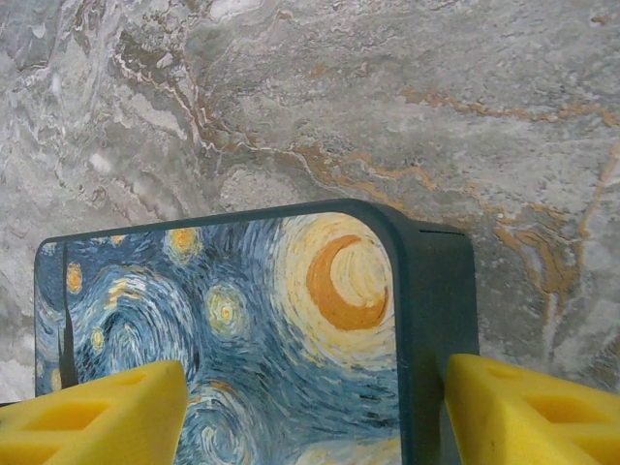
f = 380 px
Camera distance of the point at column 52, row 361, in cm? Roughly is fine. Write numbers in words.
Answer: sixteen centimetres
What distance is the point at column 373, row 115 from the camera at, in cm? Roughly is fine. Write numbers in words.
Answer: sixteen centimetres
How much greater is the camera distance to the point at column 184, row 203 than to the point at column 296, row 283, in cm? Roughly is fine. Write numbers in words.
Answer: fourteen centimetres
How far into the scene is the point at column 307, row 295, counting from the camera, in cm? Roughly is fine. Write numbers in words.
Answer: eight centimetres
Guess how far the point at column 326, row 260 is from the lens. Give it in cm. Roughly is fine. Write numbers in words.
Answer: eight centimetres
The point at column 240, row 226 is how far from the camera, in cm? Roughly is fine. Write numbers in words.
Answer: ten centimetres
Report the point-to-point distance between the point at column 296, row 283 and the point at column 52, row 361. Give it in cm. Roughly is fine. Write numbers in words.
Answer: thirteen centimetres
